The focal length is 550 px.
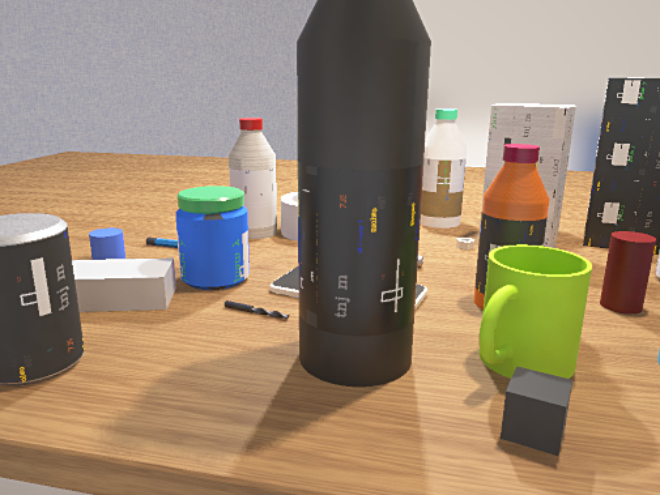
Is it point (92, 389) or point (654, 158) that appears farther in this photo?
point (654, 158)

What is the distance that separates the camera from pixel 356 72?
331 millimetres

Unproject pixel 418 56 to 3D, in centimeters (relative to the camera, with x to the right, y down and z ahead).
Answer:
(5.4, -11.7, 34.1)

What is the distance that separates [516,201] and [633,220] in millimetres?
295

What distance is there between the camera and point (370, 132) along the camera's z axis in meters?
0.341

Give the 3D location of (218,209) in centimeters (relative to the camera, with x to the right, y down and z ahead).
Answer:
(-10.9, -3.7, 53.9)

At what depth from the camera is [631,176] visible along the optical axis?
0.679m

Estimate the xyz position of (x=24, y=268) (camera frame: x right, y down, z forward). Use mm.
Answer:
(-204, 14, 366)

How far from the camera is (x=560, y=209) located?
68.1cm

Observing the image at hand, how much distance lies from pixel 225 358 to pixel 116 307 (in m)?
0.146

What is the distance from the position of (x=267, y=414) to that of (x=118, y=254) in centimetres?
35.9

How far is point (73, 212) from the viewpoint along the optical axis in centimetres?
86.8

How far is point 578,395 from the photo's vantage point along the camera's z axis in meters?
0.390

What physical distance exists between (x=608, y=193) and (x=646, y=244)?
0.213 meters

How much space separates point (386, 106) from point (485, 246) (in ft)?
0.731

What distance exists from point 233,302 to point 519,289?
259 millimetres

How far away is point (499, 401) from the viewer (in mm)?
381

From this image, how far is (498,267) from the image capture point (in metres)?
0.400

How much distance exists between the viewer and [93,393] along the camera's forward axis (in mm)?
382
